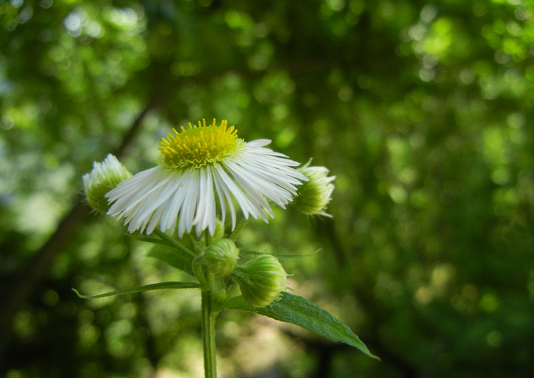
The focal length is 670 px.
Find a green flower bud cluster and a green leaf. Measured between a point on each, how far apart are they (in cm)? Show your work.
Green flower bud cluster: pixel (249, 274), depth ≈ 5.6 cm
Green leaf: pixel (304, 318), depth ≈ 5.4 cm
Difference across the image ≈ 0.6 cm
Depth difference = 5.6 - 5.4 = 0.2 cm
Distance = sqrt(difference across the image^2 + depth difference^2) = sqrt(0.6^2 + 0.2^2) = 0.6 cm
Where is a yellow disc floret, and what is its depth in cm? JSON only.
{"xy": [199, 145], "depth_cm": 6.2}
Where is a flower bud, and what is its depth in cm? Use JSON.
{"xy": [103, 181], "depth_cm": 6.4}
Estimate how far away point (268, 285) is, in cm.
5.4
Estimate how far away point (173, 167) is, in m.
0.061
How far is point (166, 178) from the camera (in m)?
0.060
